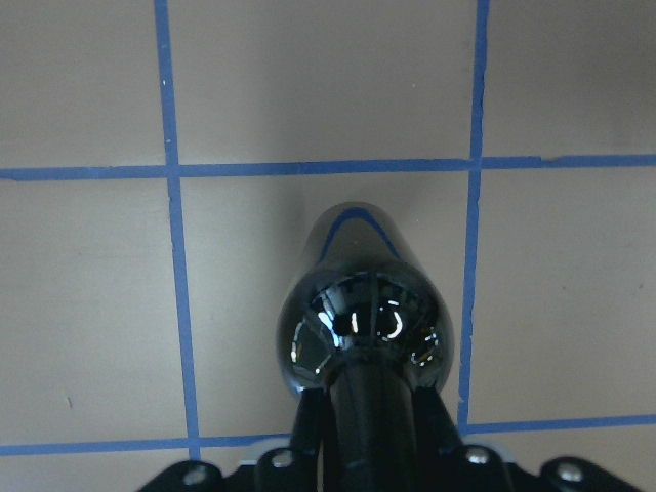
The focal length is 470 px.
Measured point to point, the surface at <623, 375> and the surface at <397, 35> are 14.0 inches apart.
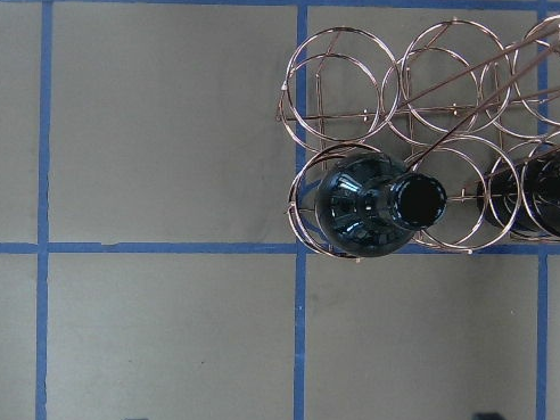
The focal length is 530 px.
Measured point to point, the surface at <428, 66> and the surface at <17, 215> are 16.5 inches apart.
